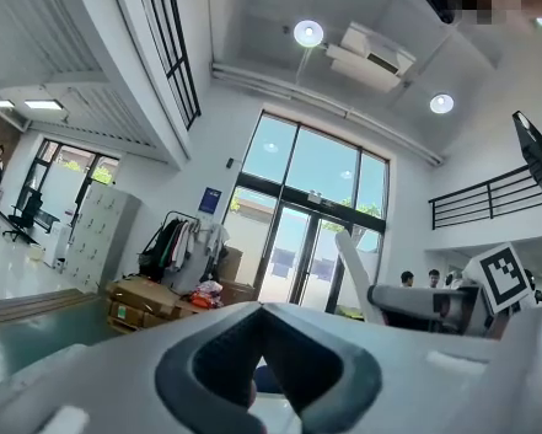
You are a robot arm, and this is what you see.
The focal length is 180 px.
Operator: Distance from camera: which is greater, the surface at column 197, row 95 or the surface at column 325, row 165?
Robot: the surface at column 325, row 165
Operator: I want to know how far the surface at column 311, row 226 is from the camera. I need it in meters.
Robot: 3.63 m
Operator: Is the gap between the camera and the surface at column 117, row 185 smaller than 1 m? Write 1 for yes and 0 for no.
Robot: 0
Operator: How far is the surface at column 264, row 253 from me, looking through this camera in meters?
Robot: 3.36 m
Operator: What's the range from the camera to the surface at column 290, row 172 in meters?
Robot: 3.73 m
Operator: I need the actual distance from the surface at column 311, row 226 to the surface at column 325, row 165, not the on-screen one. I need it in meters.
Robot: 1.41 m
Operator: What is the depth value of the surface at column 385, row 235 in meters?
Robot: 3.82 m
